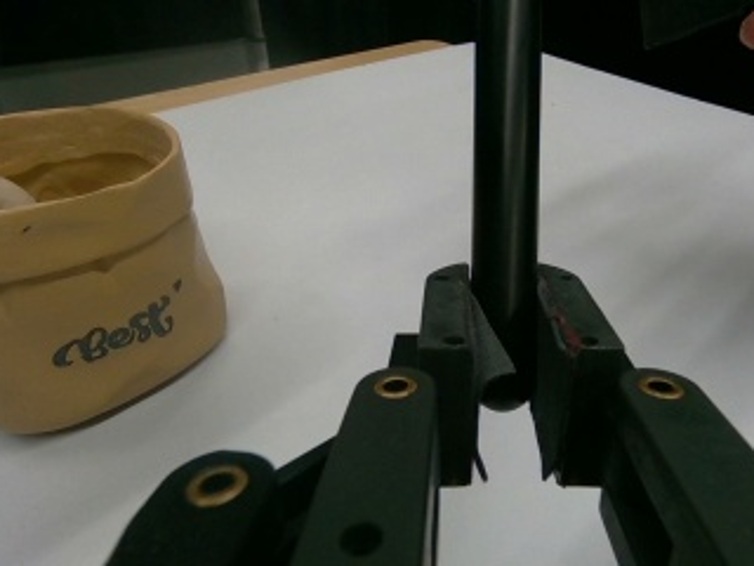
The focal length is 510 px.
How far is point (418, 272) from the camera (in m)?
0.241
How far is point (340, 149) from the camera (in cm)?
33.6
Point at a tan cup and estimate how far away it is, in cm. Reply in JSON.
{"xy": [88, 300], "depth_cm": 14.2}
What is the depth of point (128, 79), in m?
1.467
